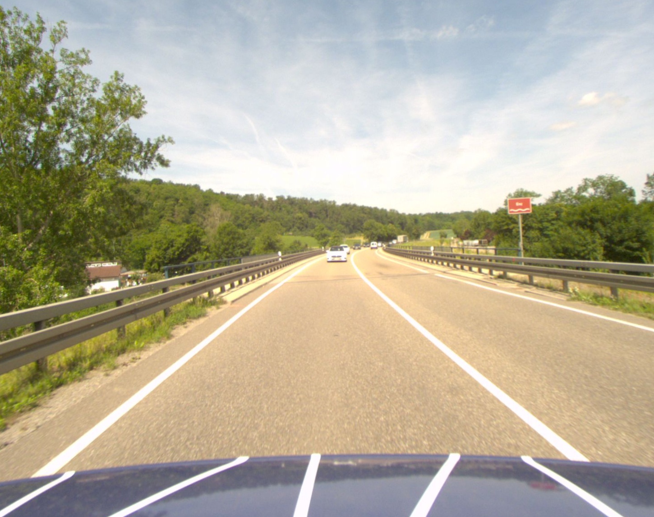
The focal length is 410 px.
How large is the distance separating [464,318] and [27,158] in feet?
86.2

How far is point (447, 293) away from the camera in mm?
13325

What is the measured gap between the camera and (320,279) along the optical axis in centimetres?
2033

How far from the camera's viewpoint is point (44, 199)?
83.0ft

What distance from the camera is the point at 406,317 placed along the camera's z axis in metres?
9.16

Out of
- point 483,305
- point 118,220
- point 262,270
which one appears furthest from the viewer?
point 118,220

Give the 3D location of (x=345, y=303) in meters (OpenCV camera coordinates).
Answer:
(0.48, 1.26, 11.57)

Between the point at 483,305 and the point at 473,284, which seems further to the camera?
the point at 473,284

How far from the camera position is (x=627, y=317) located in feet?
28.1

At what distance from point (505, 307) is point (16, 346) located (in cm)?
963

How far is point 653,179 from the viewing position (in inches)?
2045

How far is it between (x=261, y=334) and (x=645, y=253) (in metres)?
46.4

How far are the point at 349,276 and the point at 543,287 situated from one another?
9988mm

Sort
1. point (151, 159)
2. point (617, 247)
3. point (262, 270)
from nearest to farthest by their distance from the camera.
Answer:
1. point (262, 270)
2. point (151, 159)
3. point (617, 247)

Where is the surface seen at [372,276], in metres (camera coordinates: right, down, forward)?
(2.29, 0.93, 21.21)

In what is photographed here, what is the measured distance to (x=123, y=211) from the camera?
1144 inches

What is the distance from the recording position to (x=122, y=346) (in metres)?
6.73

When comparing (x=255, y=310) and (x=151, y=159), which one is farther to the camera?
(x=151, y=159)

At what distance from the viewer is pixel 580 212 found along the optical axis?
155ft

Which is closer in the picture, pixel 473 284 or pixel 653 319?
pixel 653 319

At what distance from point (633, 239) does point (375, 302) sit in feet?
134

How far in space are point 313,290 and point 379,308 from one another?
5019 mm

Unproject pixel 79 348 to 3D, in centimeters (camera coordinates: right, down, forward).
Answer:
(-320, 116, 522)
